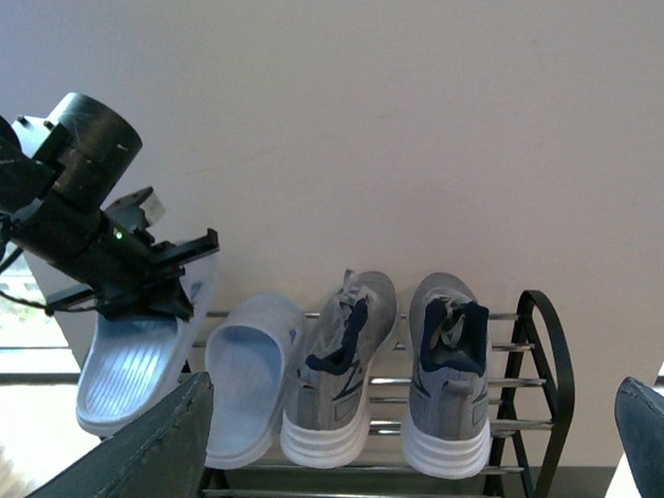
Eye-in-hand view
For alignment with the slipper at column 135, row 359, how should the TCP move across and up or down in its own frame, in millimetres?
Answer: left: 223, down: 208
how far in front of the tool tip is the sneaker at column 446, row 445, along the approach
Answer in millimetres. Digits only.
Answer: 218
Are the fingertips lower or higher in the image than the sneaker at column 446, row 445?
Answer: higher
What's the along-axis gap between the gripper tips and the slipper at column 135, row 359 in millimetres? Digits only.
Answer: 262
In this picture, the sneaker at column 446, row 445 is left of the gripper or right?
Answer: right
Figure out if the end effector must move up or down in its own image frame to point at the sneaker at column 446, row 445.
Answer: down
